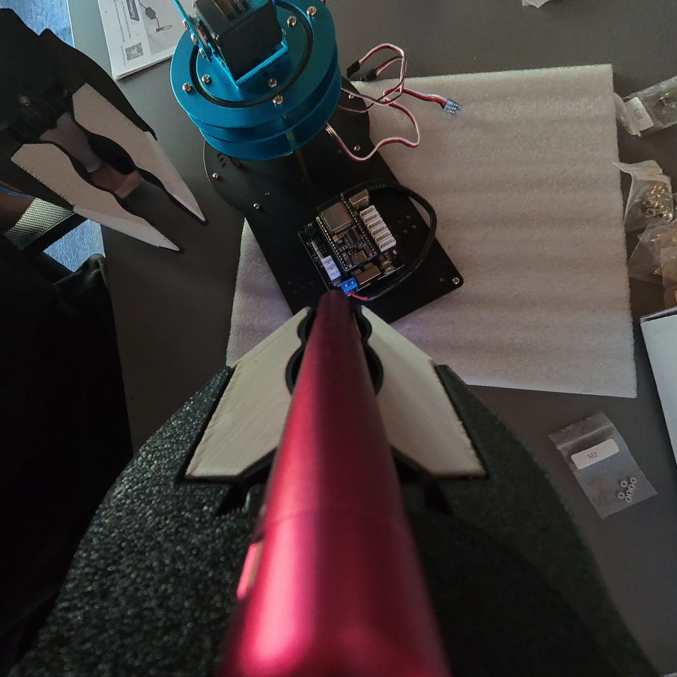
Measured from the camera, the spot at (496, 113) is 25 cm away.
The vector from the spot at (18, 561) to the spot at (657, 1) has a length of 73 cm.
Seen from the camera, of the spot at (401, 188) and the spot at (126, 263) the further one is the spot at (126, 263).
The spot at (246, 82) has a depth from the camera of 19 cm.
The scene depth at the spot at (18, 561) is 24 cm.
Relative to the camera, the spot at (5, 55) sits at a depth of 17 cm.
From the spot at (246, 82) to the spot at (401, 188) it is 13 cm.
